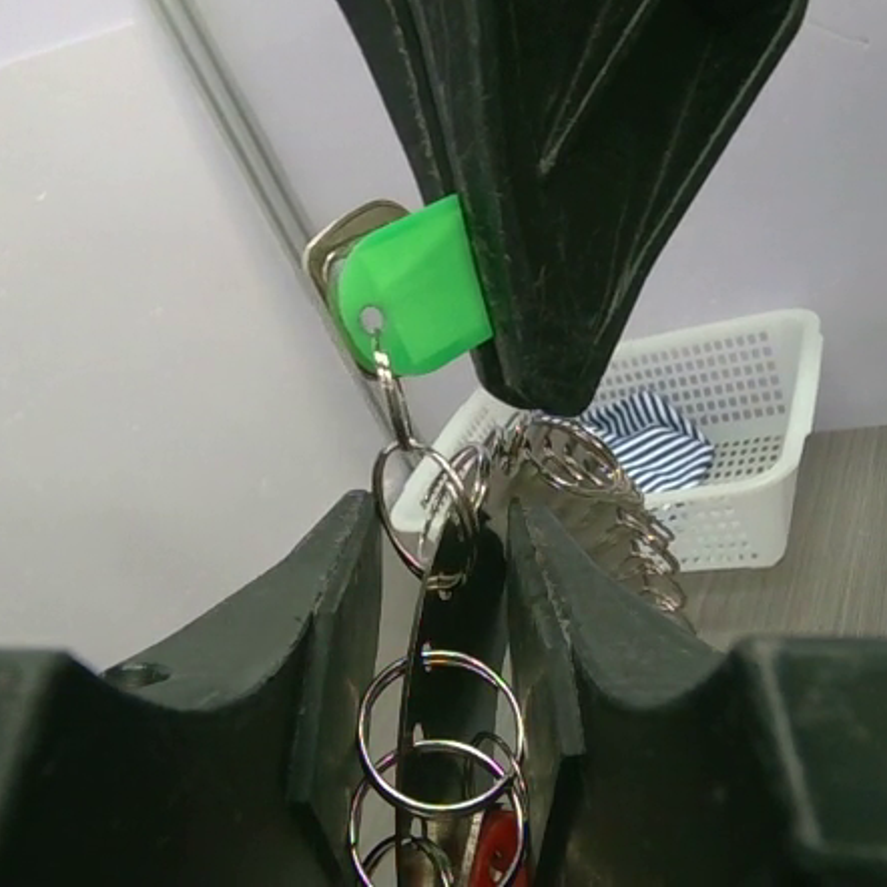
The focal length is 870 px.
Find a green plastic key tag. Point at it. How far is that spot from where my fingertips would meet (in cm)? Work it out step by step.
Where the fingertips would meet: at (440, 515), depth ≈ 14.9 cm
Green plastic key tag: at (410, 300), depth ≈ 12.5 cm
Forward = object depth - fingertip depth = 12.5 - 14.9 = -2.4 cm
Right of the fingertips ≈ -0.4 cm
Down from the fingertips ≈ -3.4 cm
Total distance = sqrt(forward^2 + right^2 + down^2) = sqrt((-2.4)^2 + (-0.4)^2 + (-3.4)^2) = 4.2 cm
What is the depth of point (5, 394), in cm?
70.6
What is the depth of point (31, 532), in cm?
71.1
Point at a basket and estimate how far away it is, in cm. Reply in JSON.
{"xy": [735, 370], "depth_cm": 79.7}
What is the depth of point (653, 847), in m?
0.054
